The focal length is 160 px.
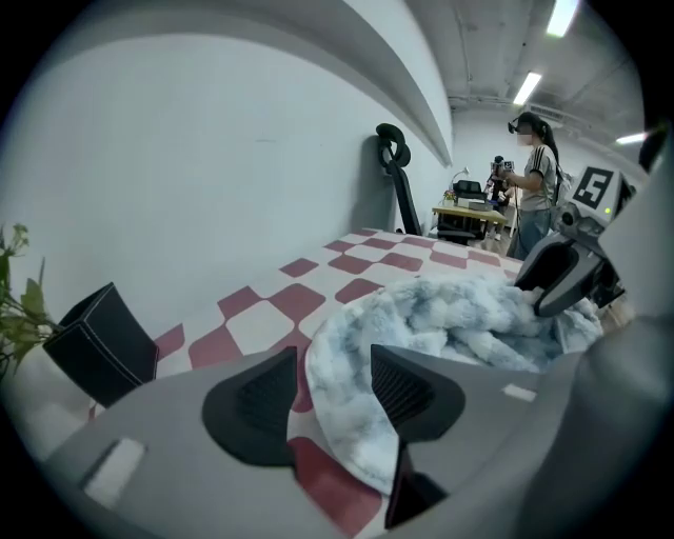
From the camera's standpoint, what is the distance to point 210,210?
0.797ft

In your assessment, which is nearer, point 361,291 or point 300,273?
point 361,291

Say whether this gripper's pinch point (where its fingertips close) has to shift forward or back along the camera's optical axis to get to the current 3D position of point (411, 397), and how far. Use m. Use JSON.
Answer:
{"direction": "back", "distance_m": 0.055}

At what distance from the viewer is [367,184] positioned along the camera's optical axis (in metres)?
0.621

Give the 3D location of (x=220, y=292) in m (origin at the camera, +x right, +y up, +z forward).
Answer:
(-0.244, -0.050, 0.290)

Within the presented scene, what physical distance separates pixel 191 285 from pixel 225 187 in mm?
203

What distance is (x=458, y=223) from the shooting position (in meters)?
1.320

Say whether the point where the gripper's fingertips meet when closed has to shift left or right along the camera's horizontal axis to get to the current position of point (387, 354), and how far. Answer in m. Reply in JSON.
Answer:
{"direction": "right", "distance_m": 0.020}

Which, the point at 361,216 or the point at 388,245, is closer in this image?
the point at 388,245

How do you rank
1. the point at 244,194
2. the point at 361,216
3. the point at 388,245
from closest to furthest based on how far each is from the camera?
1. the point at 244,194
2. the point at 388,245
3. the point at 361,216

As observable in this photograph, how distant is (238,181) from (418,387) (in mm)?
390

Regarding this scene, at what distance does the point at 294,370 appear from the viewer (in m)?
0.088

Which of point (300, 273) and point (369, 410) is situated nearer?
point (369, 410)

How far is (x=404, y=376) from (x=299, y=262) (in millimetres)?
323

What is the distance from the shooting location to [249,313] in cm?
21.9

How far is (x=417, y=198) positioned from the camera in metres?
1.287

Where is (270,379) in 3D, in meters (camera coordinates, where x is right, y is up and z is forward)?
(-0.032, -0.053, 0.064)

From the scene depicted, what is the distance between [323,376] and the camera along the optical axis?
0.127 m

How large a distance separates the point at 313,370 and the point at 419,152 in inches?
66.99

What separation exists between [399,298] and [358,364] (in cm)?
7.5

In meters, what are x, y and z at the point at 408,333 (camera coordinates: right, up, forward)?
(0.068, -0.062, 0.137)

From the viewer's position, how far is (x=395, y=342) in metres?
0.127

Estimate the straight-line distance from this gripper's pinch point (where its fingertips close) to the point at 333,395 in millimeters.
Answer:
61

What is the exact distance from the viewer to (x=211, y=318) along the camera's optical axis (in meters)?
0.208

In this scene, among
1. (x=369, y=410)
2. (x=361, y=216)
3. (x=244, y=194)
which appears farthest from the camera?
(x=361, y=216)

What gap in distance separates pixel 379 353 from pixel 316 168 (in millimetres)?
474

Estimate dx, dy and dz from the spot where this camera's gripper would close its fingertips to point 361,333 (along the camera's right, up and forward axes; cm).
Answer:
(1.7, -1.1, 4.0)
